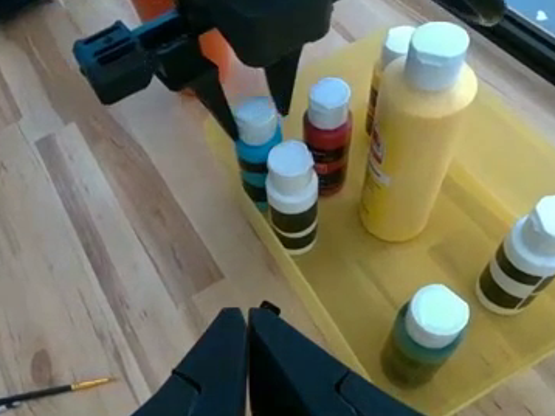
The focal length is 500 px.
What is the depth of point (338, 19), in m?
0.502
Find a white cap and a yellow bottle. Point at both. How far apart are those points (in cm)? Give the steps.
White cap: at (439, 39), depth ≈ 24.3 cm
Yellow bottle: at (430, 78), depth ≈ 25.0 cm
Difference in the image plane ≈ 1.7 cm
Depth difference = 25.0 − 24.3 = 0.7 cm
Distance = √(difference in the image plane² + depth difference²) = √(1.7² + 0.7²) = 1.8 cm
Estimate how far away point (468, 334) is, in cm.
33.1
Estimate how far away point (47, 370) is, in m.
0.374
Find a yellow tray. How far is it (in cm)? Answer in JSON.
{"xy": [357, 277], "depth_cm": 36.6}
